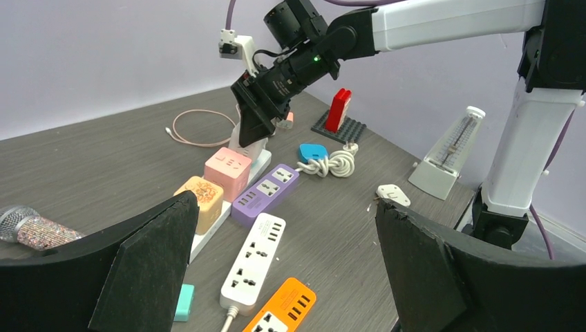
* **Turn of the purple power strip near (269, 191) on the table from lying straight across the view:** 57°
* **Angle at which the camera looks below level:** 38°
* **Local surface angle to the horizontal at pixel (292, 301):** 1°
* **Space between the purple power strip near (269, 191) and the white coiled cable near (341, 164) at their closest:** 3.6 cm
